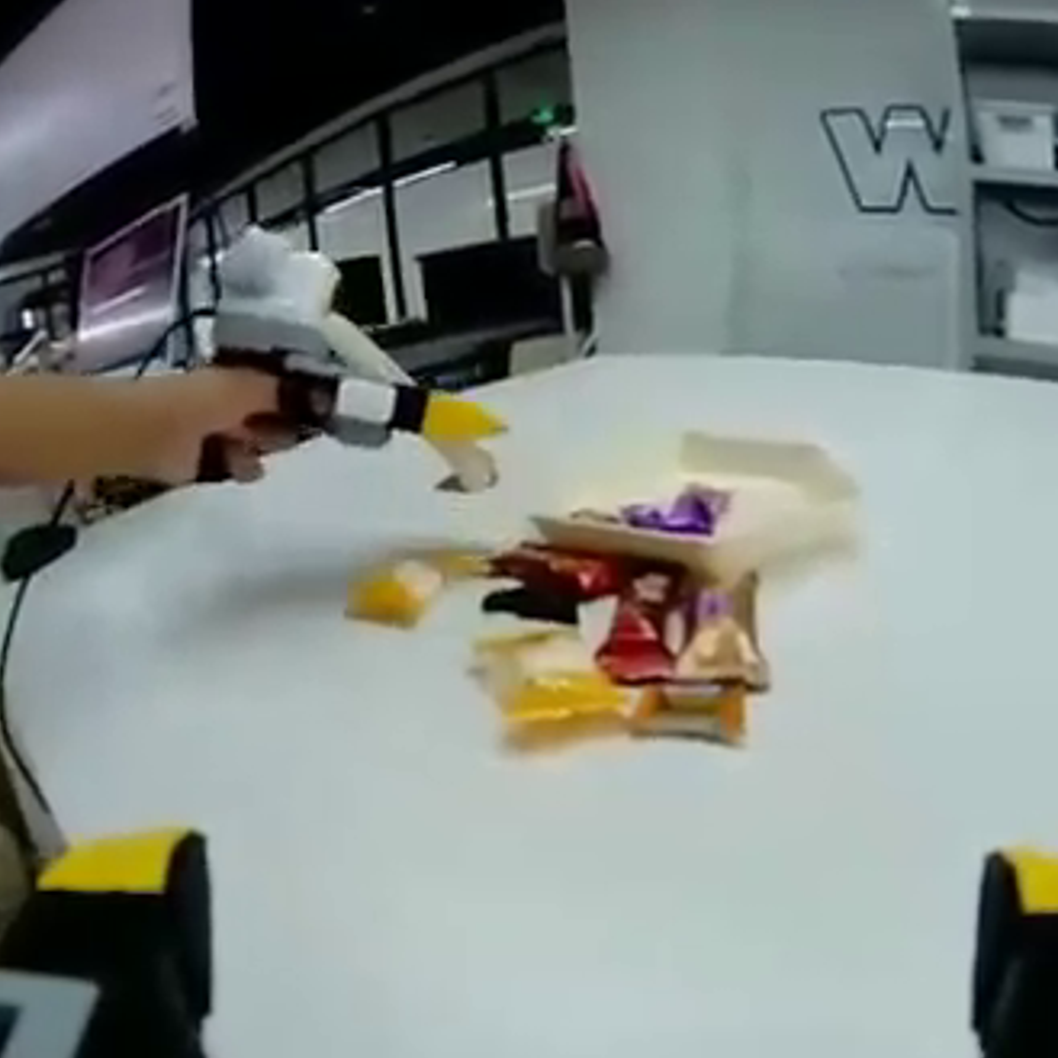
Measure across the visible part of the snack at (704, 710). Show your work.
True span ≈ 4.2 cm
Edges: (637, 704), (745, 715)
Span in the image = √((745 − 637)² + (715 − 704)²) = 109 px
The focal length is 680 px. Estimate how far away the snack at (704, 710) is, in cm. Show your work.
Depth = focal length × true span / span in the image = 680 × 4.2 / 109 = 26.2 cm
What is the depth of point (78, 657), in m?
0.343
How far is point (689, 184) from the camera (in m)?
2.300
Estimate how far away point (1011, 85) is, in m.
1.601
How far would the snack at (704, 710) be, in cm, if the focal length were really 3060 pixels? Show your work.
Depth = focal length × true span / span in the image = 3060 × 4.2 / 109 = 117.9 cm
